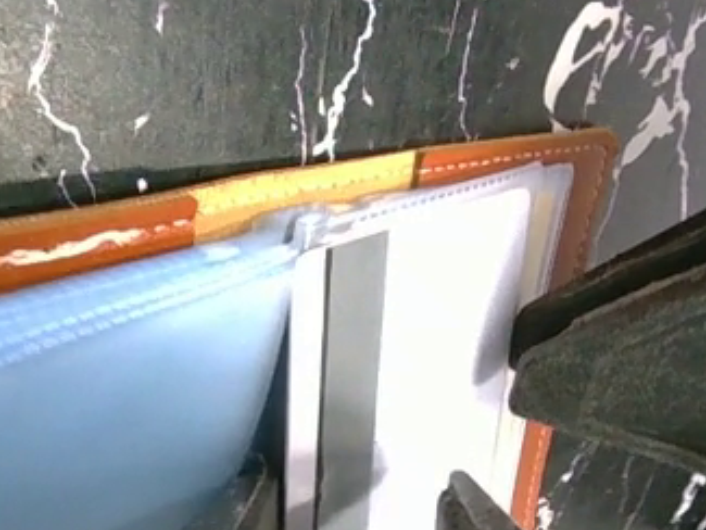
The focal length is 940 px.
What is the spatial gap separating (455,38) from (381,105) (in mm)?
17

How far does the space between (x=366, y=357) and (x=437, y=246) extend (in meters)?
0.021

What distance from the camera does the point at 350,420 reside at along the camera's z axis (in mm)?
146

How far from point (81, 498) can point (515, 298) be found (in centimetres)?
9.1

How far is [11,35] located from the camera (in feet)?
0.315

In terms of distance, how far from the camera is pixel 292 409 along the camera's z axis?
13.4cm

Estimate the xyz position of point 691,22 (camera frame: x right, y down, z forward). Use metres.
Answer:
(0.068, -0.048, 0.192)

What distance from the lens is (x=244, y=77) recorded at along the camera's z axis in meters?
0.118

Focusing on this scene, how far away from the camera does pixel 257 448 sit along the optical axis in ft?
0.443

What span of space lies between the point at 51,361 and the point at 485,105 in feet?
0.277

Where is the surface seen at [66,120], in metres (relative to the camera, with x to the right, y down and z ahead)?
(-0.031, -0.015, 0.103)

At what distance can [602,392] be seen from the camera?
150 millimetres

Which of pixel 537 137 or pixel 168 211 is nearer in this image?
pixel 168 211

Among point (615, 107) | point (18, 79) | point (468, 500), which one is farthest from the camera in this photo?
point (615, 107)

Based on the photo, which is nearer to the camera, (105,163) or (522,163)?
(105,163)

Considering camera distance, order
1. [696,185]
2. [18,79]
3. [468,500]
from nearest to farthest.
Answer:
[18,79], [468,500], [696,185]

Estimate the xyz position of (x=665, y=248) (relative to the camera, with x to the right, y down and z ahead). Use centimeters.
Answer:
(5.3, -0.3, 15.9)

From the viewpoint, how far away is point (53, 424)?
103mm

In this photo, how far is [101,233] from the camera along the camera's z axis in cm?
10.7

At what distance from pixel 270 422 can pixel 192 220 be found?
0.034m

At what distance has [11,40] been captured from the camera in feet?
0.315

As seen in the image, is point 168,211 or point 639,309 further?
point 639,309

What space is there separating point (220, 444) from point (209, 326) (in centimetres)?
1.9
